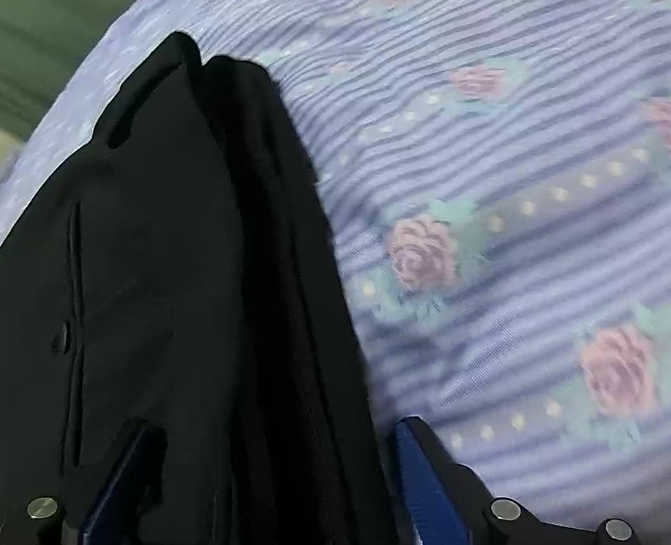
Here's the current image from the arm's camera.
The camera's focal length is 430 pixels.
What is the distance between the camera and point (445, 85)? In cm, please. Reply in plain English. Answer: From the viewpoint of this photo, point (445, 85) is 11.7 cm away.
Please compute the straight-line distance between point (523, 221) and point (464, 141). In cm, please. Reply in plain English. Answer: The actual distance between point (523, 221) and point (464, 141) is close to 2.9 cm.
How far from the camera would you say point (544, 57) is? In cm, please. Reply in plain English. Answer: The distance from the camera to point (544, 57) is 10.1 cm.
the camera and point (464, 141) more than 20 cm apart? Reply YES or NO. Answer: NO
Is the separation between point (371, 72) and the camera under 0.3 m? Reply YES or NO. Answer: YES
